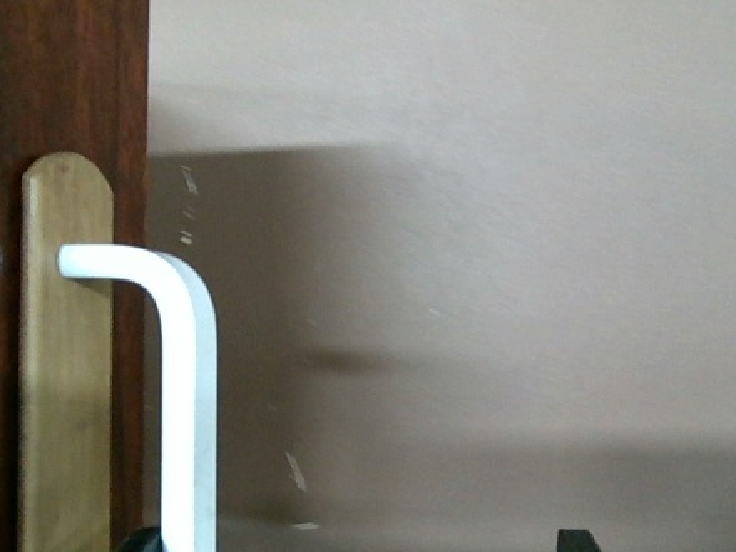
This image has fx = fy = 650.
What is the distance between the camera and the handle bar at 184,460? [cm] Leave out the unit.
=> 14.2
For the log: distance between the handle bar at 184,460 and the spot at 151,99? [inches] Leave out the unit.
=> 8.6
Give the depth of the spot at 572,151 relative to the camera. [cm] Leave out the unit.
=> 26.8
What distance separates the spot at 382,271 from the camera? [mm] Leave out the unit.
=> 285
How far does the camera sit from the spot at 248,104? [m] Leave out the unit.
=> 0.302
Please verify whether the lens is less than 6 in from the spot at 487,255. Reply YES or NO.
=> NO
